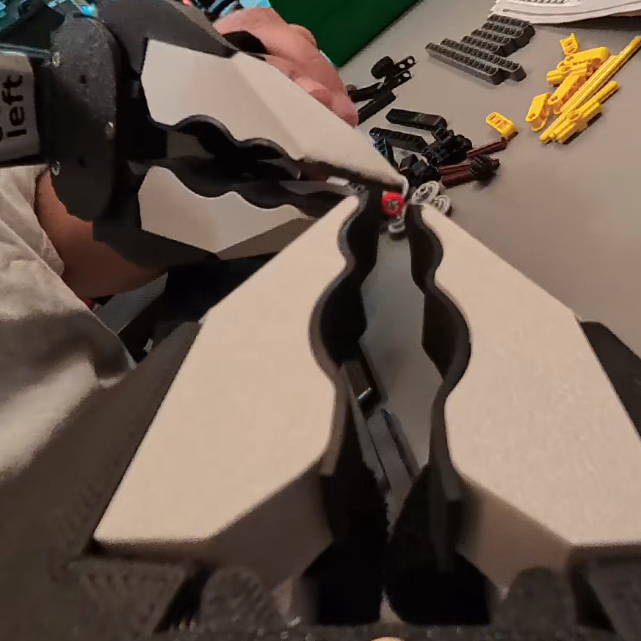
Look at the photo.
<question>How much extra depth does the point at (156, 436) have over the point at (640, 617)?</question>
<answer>25 millimeters</answer>
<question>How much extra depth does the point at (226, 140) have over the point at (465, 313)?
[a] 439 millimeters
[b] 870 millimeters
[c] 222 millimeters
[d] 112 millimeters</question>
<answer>[d] 112 millimeters</answer>
